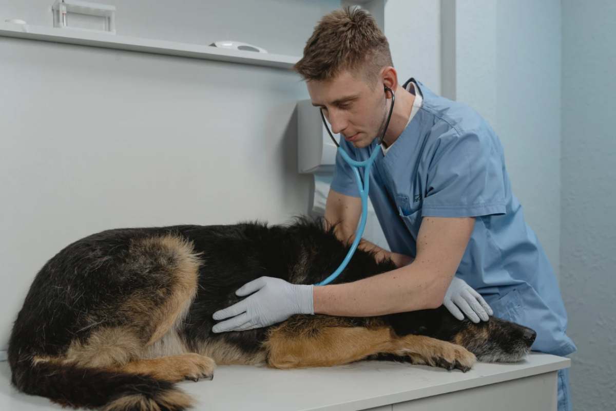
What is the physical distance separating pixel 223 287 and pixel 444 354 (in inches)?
22.6

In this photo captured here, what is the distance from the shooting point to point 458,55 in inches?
87.8

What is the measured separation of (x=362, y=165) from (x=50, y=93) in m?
0.99

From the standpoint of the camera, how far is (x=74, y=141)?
1.69 m

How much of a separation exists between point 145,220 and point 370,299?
0.87 metres

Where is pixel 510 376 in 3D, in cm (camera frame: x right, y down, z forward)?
(48, 41, 128)

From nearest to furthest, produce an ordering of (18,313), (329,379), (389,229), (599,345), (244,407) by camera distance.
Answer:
(244,407) < (329,379) < (18,313) < (389,229) < (599,345)

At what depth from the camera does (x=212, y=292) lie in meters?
1.38

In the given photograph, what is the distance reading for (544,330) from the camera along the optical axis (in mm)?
1518

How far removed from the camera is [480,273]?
151 centimetres

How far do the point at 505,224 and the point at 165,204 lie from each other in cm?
110

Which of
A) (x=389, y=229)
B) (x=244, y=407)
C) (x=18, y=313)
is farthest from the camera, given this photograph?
(x=389, y=229)

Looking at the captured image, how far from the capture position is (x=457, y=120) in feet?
4.86

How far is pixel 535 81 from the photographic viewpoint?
8.26 ft

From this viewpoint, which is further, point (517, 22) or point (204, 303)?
point (517, 22)

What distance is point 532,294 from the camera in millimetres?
1538

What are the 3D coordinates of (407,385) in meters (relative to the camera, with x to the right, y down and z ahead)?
(0.21, 0.39, 1.17)

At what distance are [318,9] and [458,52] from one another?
0.61 metres

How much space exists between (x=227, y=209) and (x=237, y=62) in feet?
1.73

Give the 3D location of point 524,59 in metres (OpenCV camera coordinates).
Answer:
(1.00, -0.67, 2.50)

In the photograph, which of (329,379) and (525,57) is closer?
(329,379)

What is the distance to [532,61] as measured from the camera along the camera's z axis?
2.51m

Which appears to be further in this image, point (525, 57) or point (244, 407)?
point (525, 57)
